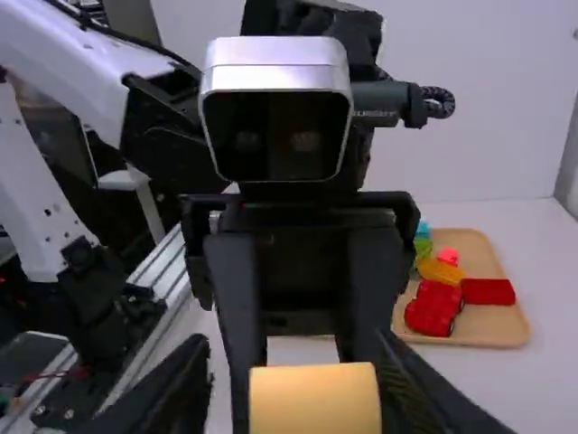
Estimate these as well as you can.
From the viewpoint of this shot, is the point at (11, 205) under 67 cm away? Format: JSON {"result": true}
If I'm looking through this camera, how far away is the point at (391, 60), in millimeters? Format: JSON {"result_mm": 666}
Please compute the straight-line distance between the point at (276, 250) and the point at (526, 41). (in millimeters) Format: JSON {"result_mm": 702}
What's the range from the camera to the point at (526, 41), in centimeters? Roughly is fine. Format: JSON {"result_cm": 61}
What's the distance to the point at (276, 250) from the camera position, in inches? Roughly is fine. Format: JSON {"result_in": 6}
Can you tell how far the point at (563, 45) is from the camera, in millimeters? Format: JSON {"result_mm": 600}
